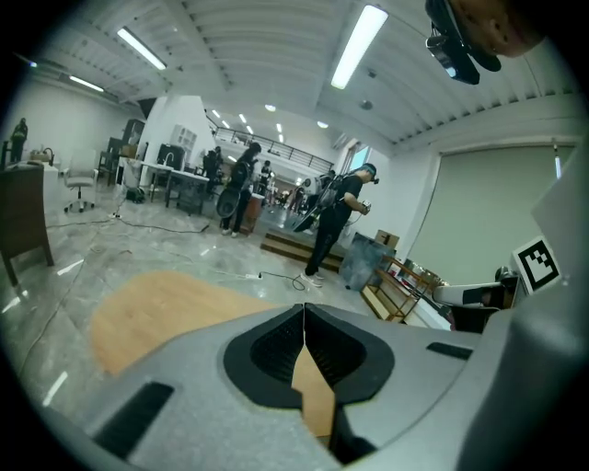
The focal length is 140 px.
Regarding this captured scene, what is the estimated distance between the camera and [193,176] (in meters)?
2.180

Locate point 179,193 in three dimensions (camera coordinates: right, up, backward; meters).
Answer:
(-2.557, 0.905, -2.387)

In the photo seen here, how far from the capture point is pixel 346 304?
1526 millimetres

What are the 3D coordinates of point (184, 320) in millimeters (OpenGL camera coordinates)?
(-367, -272, -330)

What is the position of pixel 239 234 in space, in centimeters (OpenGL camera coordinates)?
(-107.6, 3.0, -240.6)

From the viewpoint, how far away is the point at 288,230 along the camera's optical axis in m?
3.062

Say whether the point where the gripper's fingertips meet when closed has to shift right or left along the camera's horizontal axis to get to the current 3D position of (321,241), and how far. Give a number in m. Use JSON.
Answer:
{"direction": "right", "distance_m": 0.252}

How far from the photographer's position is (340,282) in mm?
2020

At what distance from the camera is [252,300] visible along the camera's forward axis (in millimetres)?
553

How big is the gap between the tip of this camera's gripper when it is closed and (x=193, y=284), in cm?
60.7

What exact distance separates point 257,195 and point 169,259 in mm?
1714

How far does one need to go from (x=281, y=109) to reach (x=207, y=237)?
8.884 ft

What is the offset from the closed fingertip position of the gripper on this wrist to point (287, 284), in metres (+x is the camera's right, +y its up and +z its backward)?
(-0.141, -0.504, -1.419)

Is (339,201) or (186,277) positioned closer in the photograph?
(186,277)

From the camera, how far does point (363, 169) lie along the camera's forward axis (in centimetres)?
145.3

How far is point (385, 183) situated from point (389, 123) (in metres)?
1.180

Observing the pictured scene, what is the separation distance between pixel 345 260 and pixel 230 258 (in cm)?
171.3

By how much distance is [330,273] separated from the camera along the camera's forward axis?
2224 mm

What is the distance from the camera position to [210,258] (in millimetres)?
1402

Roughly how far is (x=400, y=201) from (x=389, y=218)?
0.361m

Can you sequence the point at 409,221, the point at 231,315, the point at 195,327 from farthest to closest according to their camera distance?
the point at 409,221, the point at 231,315, the point at 195,327

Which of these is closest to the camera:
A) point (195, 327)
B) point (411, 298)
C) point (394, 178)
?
point (195, 327)

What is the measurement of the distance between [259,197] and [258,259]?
1137 mm

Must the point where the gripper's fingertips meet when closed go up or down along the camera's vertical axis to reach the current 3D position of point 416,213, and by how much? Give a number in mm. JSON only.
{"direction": "up", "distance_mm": 378}

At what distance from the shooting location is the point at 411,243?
179.4cm

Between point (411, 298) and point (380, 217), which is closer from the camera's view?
point (411, 298)

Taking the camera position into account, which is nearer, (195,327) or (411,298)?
(195,327)
